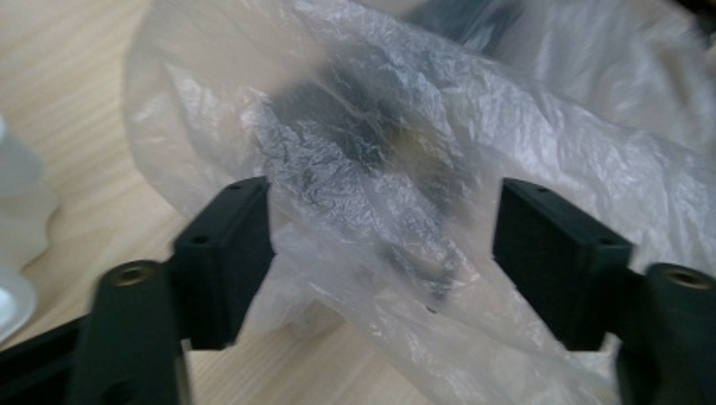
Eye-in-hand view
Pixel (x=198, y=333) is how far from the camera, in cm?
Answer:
Measured from the camera, pixel (x=198, y=333) is 7.2 cm away.
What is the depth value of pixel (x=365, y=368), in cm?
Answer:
Pixel (x=365, y=368) lies at roughly 17.2 cm from the camera.
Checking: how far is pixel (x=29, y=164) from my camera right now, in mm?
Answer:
Pixel (x=29, y=164) has a depth from the camera of 121 mm.
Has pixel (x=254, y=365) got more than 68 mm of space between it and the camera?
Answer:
yes
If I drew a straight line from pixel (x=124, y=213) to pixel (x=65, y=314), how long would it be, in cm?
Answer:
distance from pixel (x=124, y=213) to pixel (x=65, y=314) is roughly 5.0 cm
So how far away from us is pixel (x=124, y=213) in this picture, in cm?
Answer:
In this image, the depth of pixel (x=124, y=213) is roughly 17.8 cm.
